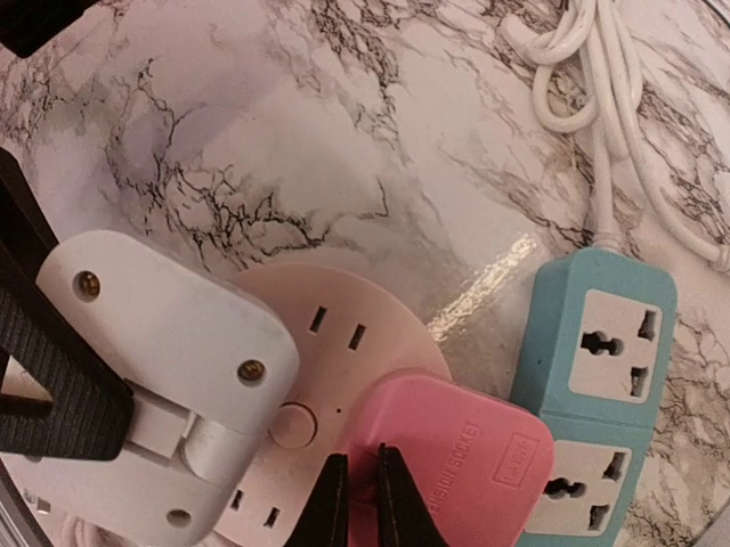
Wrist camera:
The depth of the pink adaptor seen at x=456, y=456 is 91mm.
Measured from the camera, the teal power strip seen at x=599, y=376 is 107mm away.
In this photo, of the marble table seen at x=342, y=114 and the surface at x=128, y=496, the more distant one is the marble table seen at x=342, y=114.
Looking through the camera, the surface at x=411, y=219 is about 151mm away.
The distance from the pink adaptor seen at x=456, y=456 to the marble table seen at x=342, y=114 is 137mm.
